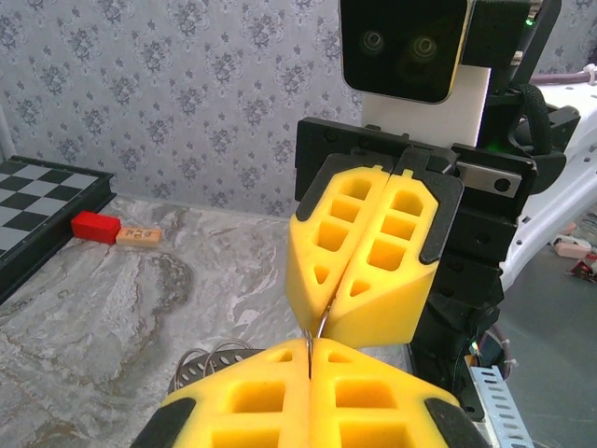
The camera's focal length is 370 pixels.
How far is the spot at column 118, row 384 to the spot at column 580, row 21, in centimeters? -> about 78.4 centimeters
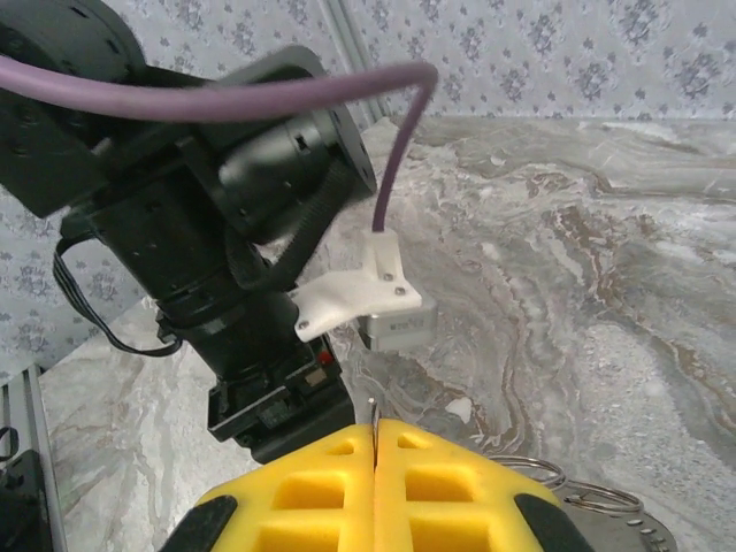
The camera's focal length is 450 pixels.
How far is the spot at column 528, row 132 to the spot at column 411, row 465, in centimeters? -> about 60.9 centimeters
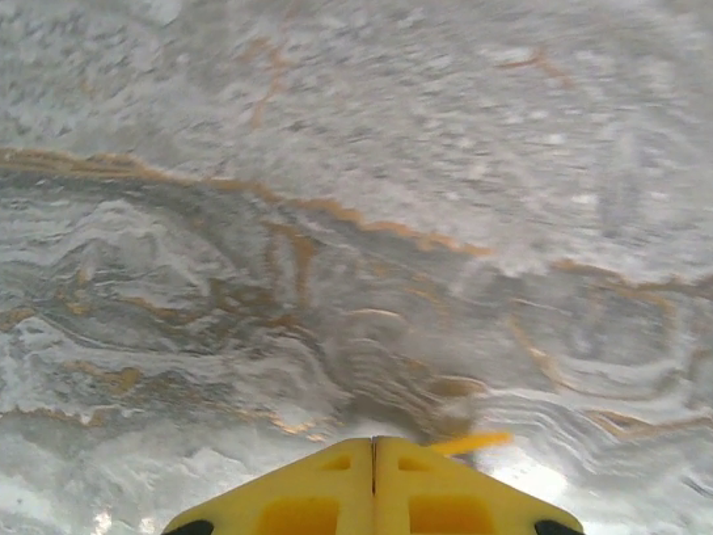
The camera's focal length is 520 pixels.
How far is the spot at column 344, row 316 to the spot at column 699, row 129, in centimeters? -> about 11.1 centimeters
